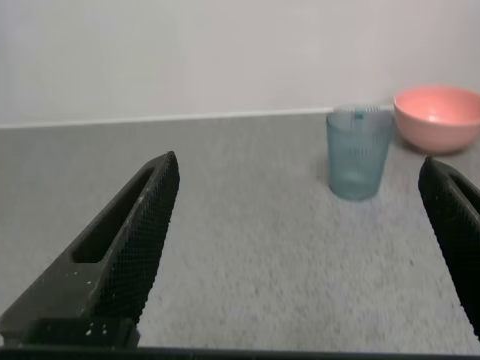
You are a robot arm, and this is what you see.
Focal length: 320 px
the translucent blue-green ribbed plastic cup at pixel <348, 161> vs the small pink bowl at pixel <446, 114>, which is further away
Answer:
small pink bowl
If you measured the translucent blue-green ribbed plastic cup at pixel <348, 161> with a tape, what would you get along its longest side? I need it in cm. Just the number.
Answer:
12.9
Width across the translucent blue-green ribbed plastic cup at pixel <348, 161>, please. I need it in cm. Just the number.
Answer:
7.3
